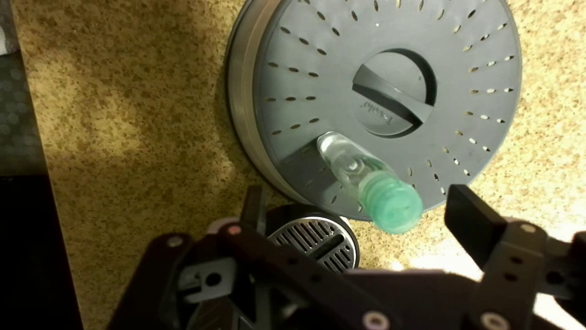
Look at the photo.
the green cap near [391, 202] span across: 1 in
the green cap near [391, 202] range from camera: 6 in
